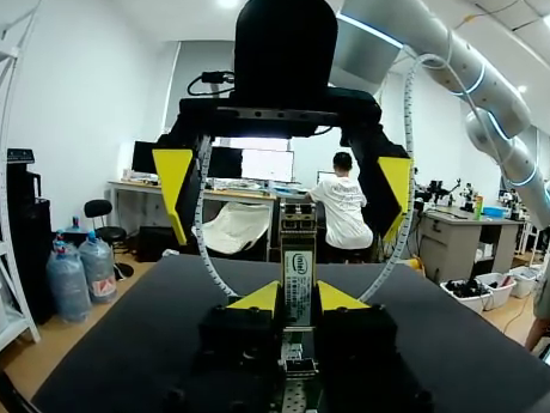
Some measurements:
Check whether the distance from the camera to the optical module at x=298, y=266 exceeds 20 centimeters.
no
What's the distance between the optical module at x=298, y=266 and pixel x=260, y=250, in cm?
About 204.6 centimeters apart.
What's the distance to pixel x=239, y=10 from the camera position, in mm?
It's roughly 1960 millimeters from the lens.
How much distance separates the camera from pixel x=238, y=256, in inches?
I'd say 77.3 inches.
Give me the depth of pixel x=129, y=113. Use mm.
About 2431 millimeters.
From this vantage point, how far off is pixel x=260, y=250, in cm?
Estimated at 210.8 centimeters.
